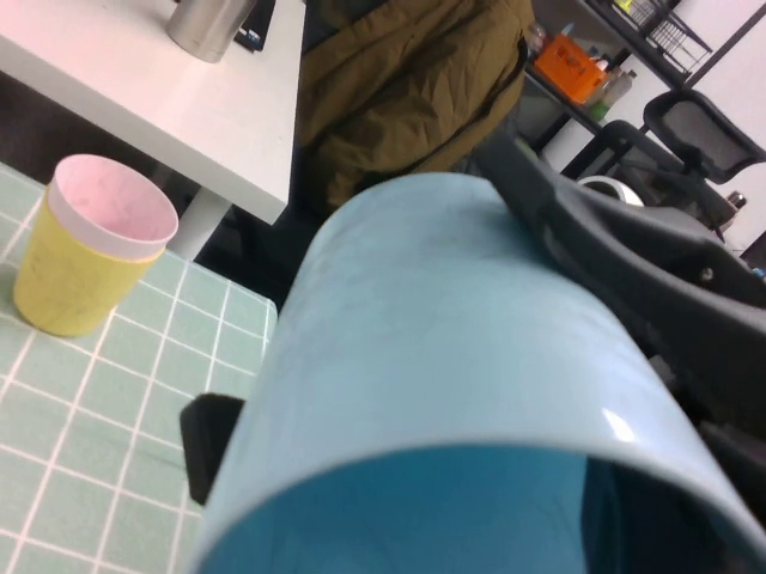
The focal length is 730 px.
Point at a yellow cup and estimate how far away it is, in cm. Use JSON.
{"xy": [87, 245], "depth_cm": 41.9}
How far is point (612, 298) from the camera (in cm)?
11.7
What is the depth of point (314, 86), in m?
1.641
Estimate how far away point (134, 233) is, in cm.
47.3
